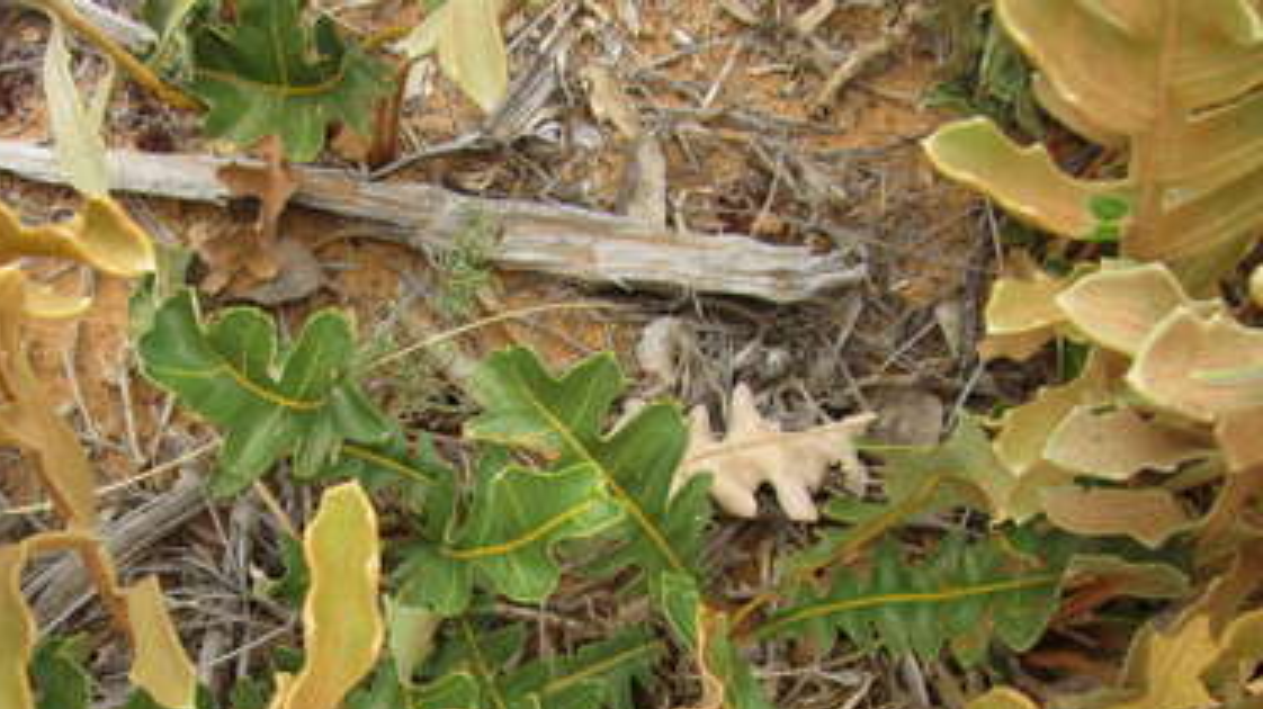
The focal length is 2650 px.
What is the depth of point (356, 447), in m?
1.036
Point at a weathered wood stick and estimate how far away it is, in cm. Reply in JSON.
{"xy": [498, 217], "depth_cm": 112.4}
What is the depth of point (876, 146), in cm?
115.8
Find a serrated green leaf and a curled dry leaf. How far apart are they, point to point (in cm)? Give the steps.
Serrated green leaf: at (930, 599), depth ≈ 104.5 cm
Curled dry leaf: at (771, 457), depth ≈ 107.6 cm
Difference in the image plane ≈ 8.2 cm
Depth difference = 107.6 − 104.5 = 3.1 cm
Distance = √(difference in the image plane² + depth difference²) = √(8.2² + 3.1²) = 8.8 cm
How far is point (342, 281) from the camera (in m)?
1.137
